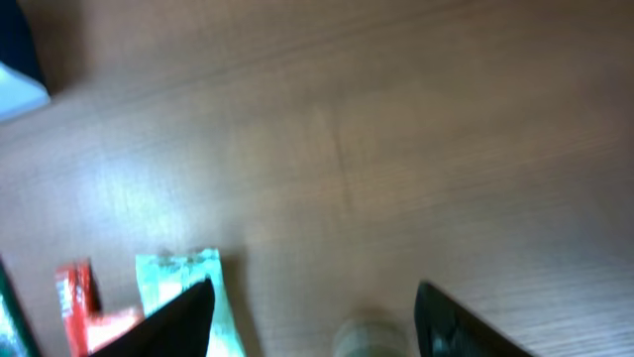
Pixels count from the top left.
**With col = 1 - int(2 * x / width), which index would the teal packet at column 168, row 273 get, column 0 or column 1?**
column 1

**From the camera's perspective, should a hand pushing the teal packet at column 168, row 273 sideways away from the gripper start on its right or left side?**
right

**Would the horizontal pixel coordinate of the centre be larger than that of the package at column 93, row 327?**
yes

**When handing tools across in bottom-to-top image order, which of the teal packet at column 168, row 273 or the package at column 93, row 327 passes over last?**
the teal packet

